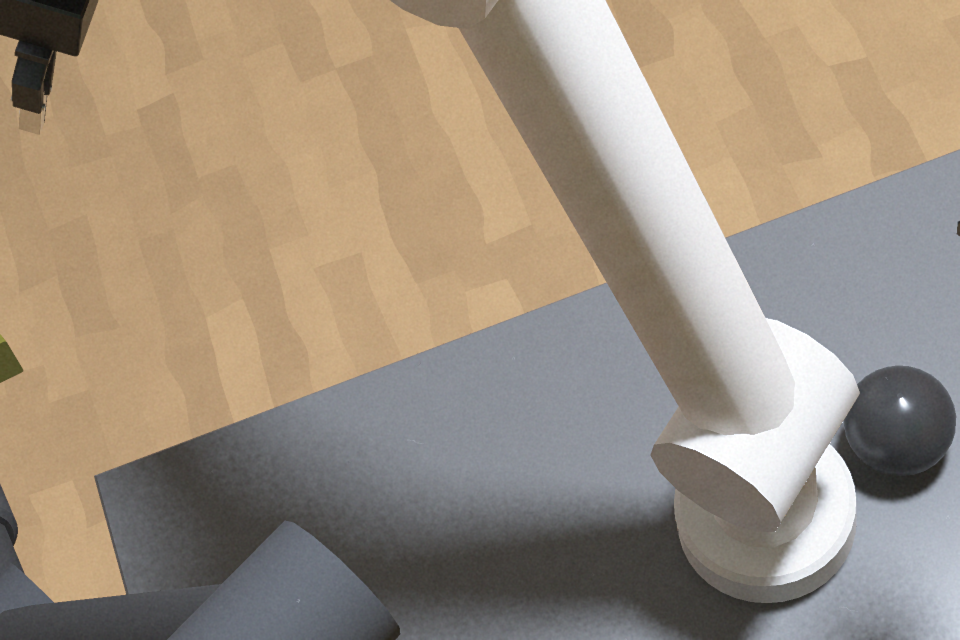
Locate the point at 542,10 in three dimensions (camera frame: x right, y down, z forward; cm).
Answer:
(2.7, -13.3, 96.2)

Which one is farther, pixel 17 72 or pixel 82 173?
pixel 82 173

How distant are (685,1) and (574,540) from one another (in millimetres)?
1391

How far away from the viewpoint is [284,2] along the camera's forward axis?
9.045 feet

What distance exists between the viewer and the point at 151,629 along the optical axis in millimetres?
874

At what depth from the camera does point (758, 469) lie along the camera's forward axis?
3.936ft

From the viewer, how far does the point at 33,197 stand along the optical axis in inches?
105.34

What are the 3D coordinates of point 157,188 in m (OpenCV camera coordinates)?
(-0.382, -0.156, 2.653)

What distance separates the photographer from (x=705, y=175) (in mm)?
2541

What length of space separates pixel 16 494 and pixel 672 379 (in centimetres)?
145.6

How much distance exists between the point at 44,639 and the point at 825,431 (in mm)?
467

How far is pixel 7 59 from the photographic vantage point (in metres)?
2.78

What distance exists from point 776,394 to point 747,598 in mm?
190

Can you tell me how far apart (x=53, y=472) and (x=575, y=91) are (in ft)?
5.25

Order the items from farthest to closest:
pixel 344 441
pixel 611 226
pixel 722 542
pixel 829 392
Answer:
pixel 344 441 → pixel 722 542 → pixel 829 392 → pixel 611 226

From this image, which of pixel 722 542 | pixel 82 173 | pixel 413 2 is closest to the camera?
pixel 413 2

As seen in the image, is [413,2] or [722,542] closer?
[413,2]

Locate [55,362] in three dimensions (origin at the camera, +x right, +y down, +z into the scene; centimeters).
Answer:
(-48.5, 4.9, 255.9)

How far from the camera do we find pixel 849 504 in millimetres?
1328

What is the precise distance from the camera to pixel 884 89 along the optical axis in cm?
255.8

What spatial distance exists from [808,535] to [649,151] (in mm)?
363

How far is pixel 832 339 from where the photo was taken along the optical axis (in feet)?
4.66
